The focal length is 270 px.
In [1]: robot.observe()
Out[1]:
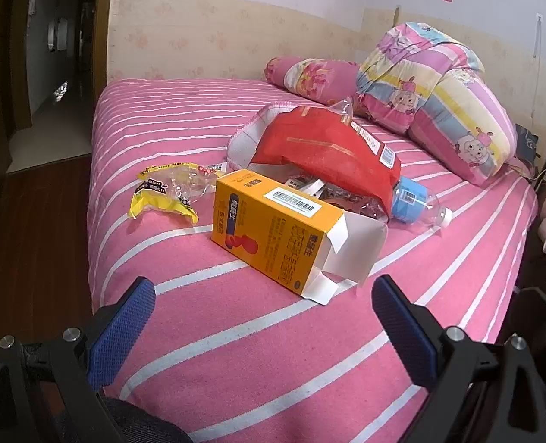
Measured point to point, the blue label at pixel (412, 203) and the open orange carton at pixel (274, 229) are 0.22 meters apart.
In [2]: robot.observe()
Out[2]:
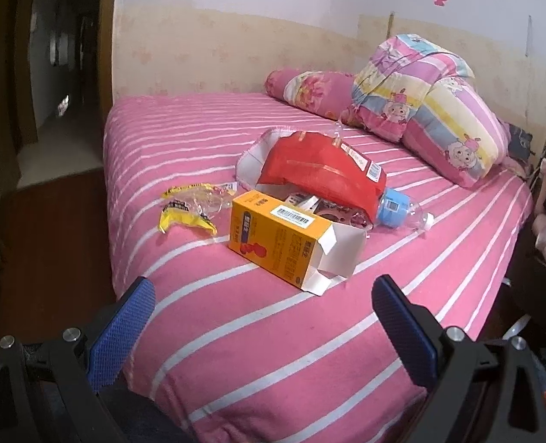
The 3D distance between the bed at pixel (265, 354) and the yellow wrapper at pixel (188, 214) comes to 0.22 meters.
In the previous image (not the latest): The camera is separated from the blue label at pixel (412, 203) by 0.33 meters.
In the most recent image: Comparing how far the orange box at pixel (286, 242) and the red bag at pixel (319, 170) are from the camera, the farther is the red bag.
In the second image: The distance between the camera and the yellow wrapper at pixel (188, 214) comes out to 0.36 meters.
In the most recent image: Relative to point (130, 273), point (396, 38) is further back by 0.37 meters.
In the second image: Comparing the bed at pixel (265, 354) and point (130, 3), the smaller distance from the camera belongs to the bed at pixel (265, 354).
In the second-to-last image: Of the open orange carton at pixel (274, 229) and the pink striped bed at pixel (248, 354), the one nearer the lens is the pink striped bed.
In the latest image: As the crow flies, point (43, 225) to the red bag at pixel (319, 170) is 1.53 meters.
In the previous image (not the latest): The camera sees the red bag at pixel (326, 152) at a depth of 0.29 meters.
